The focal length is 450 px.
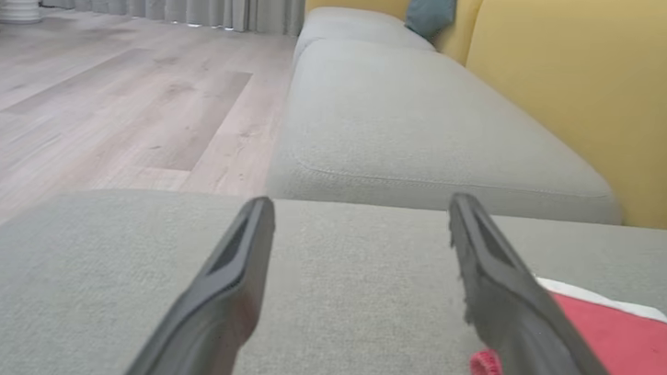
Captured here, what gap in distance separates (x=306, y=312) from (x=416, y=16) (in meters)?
1.857

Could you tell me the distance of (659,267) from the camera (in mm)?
414

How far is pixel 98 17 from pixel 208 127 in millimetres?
2422

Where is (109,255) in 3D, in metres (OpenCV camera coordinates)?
(-0.180, 0.054, 0.371)

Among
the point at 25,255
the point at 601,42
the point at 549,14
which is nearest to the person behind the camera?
the point at 25,255

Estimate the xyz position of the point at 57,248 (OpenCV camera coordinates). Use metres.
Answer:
(-0.225, 0.050, 0.377)

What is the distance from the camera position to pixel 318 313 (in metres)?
0.321

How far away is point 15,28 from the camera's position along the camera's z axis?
272.6 cm

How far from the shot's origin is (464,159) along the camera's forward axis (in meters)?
0.685

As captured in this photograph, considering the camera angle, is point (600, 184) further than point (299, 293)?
Yes

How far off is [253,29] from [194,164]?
2.565 metres

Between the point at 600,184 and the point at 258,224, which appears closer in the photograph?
the point at 258,224

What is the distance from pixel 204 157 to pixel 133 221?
3.311 feet

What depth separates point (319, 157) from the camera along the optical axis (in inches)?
26.26

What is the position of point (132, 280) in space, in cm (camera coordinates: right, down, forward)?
(-14.8, 6.9, 34.1)

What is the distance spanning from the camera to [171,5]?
3522 millimetres

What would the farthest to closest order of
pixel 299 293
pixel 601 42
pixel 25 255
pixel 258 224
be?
pixel 601 42 → pixel 25 255 → pixel 299 293 → pixel 258 224

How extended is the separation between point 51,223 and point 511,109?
894 mm

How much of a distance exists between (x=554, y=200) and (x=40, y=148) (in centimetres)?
137.4

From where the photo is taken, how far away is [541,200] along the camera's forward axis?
0.659m

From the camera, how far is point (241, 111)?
5.969 feet

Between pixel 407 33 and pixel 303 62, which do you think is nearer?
pixel 303 62

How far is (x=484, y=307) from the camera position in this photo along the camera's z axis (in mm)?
81
